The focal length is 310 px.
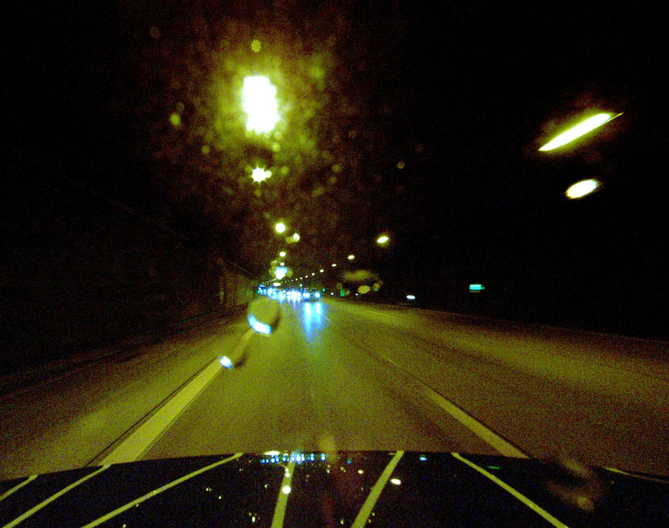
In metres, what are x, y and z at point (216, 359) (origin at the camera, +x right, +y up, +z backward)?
(-2.96, -2.39, -7.36)

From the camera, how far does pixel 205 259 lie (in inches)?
720

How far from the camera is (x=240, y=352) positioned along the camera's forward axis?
8406mm

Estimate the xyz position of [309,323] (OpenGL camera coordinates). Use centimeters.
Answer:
(-132, -303, -1582)

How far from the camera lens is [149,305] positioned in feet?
35.1

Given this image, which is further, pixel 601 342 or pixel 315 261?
pixel 315 261

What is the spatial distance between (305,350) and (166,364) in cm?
362

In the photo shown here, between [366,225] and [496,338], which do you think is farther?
[366,225]

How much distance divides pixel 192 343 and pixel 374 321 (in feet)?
29.8

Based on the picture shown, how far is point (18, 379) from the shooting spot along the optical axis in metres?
4.96

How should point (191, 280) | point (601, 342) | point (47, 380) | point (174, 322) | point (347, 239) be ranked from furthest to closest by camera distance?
point (347, 239)
point (191, 280)
point (174, 322)
point (601, 342)
point (47, 380)

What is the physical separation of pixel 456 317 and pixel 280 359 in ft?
40.7

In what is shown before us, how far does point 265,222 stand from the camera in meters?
18.1

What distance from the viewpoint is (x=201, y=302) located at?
57.3 feet

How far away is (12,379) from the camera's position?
495 cm

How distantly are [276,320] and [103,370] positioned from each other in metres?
11.3

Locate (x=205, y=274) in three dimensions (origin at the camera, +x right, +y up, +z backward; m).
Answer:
(-7.93, -0.63, -18.38)

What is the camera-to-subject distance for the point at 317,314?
2078cm

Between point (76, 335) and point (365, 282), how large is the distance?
39.1 meters

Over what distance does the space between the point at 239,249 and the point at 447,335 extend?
21.2 metres

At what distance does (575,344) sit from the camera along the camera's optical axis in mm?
9192

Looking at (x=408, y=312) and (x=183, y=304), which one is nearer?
(x=183, y=304)

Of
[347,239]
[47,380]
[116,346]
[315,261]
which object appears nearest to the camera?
[47,380]
